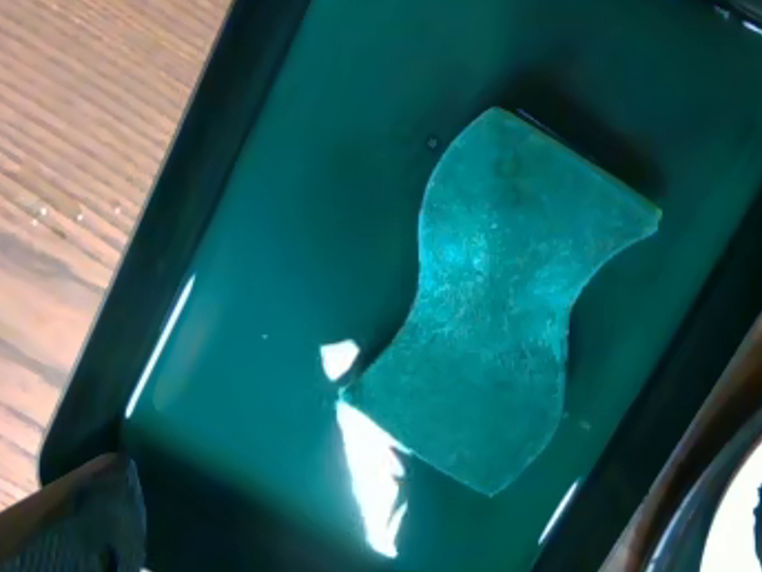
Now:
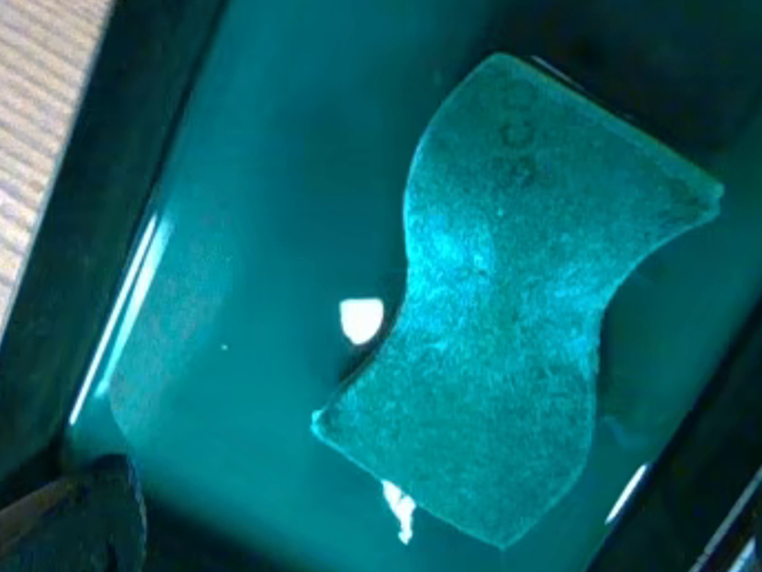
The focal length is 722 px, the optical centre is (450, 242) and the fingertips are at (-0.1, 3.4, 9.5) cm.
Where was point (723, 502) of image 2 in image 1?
[664, 453]
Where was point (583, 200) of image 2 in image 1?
[557, 218]
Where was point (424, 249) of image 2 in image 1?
[433, 255]
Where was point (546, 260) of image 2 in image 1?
[528, 263]
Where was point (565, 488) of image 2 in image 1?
[540, 449]
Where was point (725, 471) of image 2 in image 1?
[665, 431]
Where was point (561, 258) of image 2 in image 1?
[539, 262]
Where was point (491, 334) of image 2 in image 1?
[485, 321]
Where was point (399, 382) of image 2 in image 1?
[412, 360]
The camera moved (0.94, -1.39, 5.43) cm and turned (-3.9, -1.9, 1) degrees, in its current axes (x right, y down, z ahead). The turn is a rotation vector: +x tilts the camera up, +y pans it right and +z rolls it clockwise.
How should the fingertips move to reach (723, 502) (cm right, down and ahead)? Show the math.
Match in image 1: (664, 453)
Lens distortion: small
With the camera's turn undone = (664, 453) rotated by (3.9, 1.9, -1) degrees = (690, 399)
Disparity in y = 399 − 502 = -103 px
Pixels from centre = 399 − 242 = 157 px
Depth = (focal length × move down − pixels from centre × move ahead) ÷ disparity = (722 × (-1.39) − 157 × 5.43) ÷ (-103) = (-1003.58 − 852.51) ÷ (-103) = -1856.09 ÷ (-103) = 18.0 cm
Right of the camera = (x − centre x) × depth ÷ focal length = (723 − 450) × 18.0 ÷ 722 = 6.8 cm
Down from the camera = (y − centre y) × depth ÷ focal length = (502 − 242) × 18.0 ÷ 722 = 6.5 cm
Offset = (right, down, depth) − fingertips = (6.8, 6.5, 18.0) − (-0.1, 3.4, 9.5) = (6.9, 3.1, 8.5) cm
Would closing now pinch that exact spot? no
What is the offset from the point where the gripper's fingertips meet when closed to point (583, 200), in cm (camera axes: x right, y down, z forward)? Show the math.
Match in image 1: (557, 218)
Lens distortion: small
With the camera's turn undone = (557, 218) rotated by (3.9, 1.9, -1) degrees = (581, 166)
Disparity in y = 166 − 200 = -34 px
Pixels from centre = 166 − 242 = -76 px
Depth = (focal length × move down − pixels from centre × move ahead) ÷ disparity = (722 × (-1.39) − (-76) × 5.43) ÷ (-34) = (-1003.58 − (-412.68)) ÷ (-34) = -590.9 ÷ (-34) = 17.4 cm
Right of the camera = (x − centre x) × depth ÷ focal length = (583 − 450) × 17.4 ÷ 722 = 3.2 cm
Down from the camera = (y − centre y) × depth ÷ focal length = (200 − 242) × 17.4 ÷ 722 = -1.0 cm
Offset = (right, down, depth) − fingertips = (3.2, -1.0, 17.4) − (-0.1, 3.4, 9.5) = (3.3, -4.4, 7.9) cm
Would closing now pinch that exact spot? no
